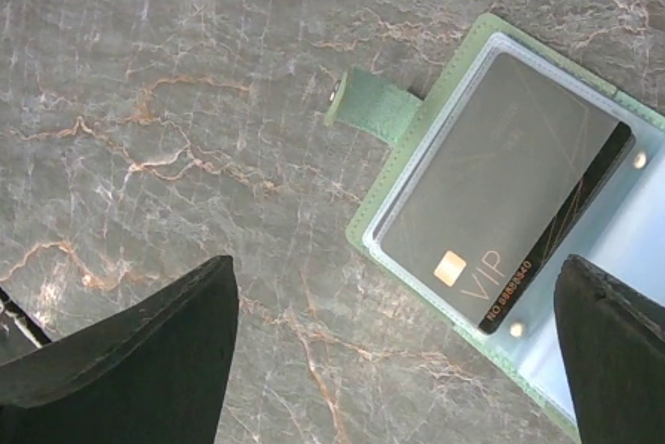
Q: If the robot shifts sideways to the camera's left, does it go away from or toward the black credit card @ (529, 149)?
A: away from
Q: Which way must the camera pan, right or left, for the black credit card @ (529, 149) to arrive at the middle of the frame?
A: right
